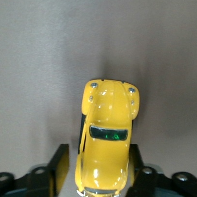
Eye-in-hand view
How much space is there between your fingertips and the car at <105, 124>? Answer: about 4.3 centimetres
